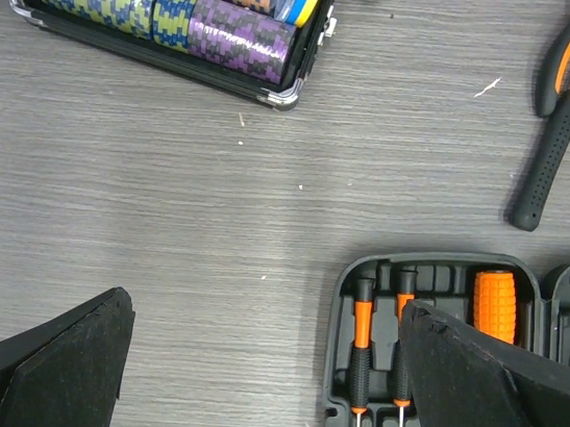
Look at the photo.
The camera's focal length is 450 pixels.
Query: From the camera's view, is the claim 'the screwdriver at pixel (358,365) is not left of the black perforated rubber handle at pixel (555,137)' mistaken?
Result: yes
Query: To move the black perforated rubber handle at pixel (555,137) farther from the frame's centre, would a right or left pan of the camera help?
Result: left
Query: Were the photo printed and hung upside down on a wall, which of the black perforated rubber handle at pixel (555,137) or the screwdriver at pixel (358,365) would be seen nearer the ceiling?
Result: the screwdriver
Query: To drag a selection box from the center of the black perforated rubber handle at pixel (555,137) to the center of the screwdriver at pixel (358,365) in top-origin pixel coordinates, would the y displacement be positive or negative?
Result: positive
